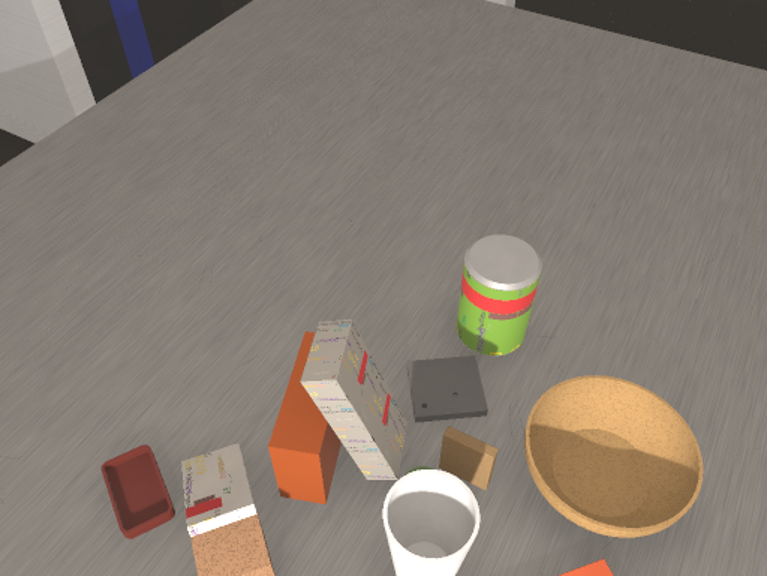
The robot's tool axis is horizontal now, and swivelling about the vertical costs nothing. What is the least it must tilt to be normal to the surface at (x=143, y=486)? 90 degrees.
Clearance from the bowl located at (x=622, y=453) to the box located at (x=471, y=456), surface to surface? 2.7 cm.
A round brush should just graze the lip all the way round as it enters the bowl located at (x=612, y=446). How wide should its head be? 14.3 cm.
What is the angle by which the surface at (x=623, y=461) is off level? 0 degrees.
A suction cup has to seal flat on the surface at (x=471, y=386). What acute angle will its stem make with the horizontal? 90 degrees.
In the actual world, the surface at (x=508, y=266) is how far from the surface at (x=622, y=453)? 20.3 cm.
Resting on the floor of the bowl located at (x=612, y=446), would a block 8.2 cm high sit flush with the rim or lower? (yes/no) No.
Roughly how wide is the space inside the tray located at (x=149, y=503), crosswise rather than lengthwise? 4.0 cm.
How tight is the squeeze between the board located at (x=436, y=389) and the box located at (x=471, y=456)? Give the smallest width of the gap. 4.1 cm.
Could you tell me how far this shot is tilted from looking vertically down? 42 degrees.
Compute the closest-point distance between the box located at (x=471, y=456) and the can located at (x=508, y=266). 12.6 cm.
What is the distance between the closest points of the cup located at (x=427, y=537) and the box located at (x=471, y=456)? 5.8 cm.
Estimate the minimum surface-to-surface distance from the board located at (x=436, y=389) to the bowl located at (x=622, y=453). 4.5 cm.
